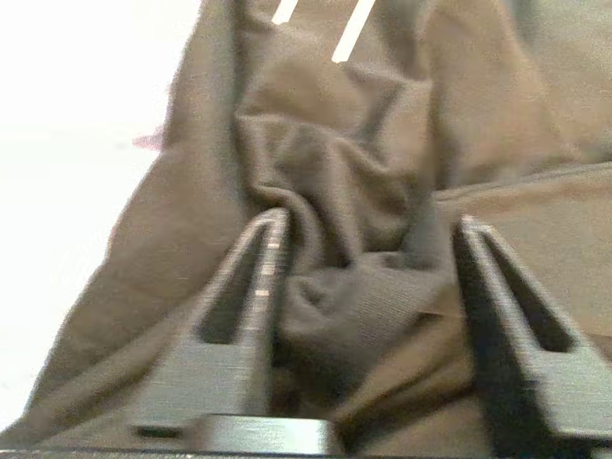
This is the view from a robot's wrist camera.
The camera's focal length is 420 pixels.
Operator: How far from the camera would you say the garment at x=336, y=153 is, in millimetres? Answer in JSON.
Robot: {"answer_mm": 111}
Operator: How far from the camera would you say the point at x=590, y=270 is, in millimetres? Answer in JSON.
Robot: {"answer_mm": 119}
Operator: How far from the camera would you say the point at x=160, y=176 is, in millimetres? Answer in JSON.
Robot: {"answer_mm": 111}
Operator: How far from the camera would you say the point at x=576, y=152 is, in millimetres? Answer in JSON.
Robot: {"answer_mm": 134}
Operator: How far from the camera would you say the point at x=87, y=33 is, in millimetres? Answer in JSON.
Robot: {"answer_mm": 158}
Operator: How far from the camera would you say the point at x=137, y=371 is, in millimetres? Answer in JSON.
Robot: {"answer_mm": 96}
